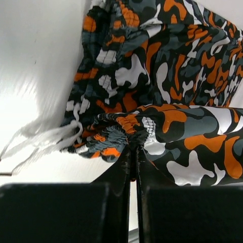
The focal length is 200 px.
camera depth of the gathered waistband at (126, 126): 6 in
